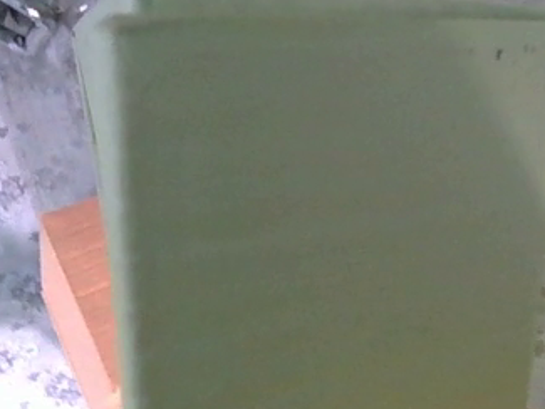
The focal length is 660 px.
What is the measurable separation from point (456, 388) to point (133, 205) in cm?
3.8

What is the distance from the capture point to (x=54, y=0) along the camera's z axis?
1.212 feet

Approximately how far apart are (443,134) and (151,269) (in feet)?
0.090

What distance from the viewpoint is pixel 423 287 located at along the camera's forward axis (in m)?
0.061

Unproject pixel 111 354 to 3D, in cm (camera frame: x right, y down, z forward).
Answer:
(-8.0, 7.5, 33.6)

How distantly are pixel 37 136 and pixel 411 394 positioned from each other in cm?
56.1

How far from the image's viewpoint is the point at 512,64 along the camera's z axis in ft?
0.188

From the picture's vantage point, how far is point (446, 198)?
5.9 cm

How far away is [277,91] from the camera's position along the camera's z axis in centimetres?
5.1

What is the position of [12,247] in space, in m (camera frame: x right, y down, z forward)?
(-0.277, 0.046, 0.727)

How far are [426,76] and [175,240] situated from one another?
25 mm

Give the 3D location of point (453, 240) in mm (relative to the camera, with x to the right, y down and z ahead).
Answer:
(17, 3, 61)

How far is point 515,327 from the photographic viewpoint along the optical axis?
0.066 metres

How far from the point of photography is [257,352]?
56 millimetres

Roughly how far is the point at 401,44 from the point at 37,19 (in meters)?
0.350

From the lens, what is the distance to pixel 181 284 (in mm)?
53

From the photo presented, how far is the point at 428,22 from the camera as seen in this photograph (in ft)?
0.178

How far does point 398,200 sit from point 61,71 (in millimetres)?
389
